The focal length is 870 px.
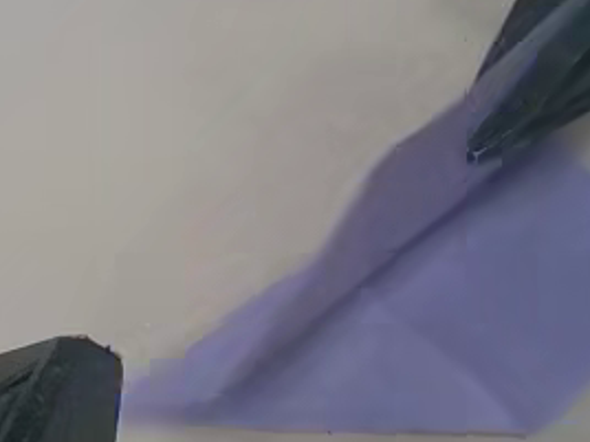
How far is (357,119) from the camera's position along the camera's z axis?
26.6 cm

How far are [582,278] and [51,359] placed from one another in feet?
0.54

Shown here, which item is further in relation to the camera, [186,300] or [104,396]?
[186,300]

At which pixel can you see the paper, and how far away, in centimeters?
(456,300), 21.7 centimeters

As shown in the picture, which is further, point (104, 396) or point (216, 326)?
point (216, 326)

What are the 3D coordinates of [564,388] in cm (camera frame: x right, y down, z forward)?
(6.3, 3.9, 19.8)

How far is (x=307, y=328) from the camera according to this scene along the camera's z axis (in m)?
0.22

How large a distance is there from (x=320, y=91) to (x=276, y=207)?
50 mm

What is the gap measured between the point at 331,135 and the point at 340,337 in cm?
7.3

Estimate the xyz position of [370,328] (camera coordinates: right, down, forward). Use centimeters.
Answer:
(1.9, 2.7, 21.5)

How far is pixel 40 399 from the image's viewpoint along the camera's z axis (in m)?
0.07

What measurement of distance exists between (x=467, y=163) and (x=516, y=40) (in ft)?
0.12

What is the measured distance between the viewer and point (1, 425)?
6.9 centimetres

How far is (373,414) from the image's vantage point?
0.657 ft

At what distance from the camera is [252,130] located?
0.27 meters

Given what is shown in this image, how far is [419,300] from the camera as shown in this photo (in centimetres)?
21.8

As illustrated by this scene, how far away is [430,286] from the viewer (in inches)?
8.67
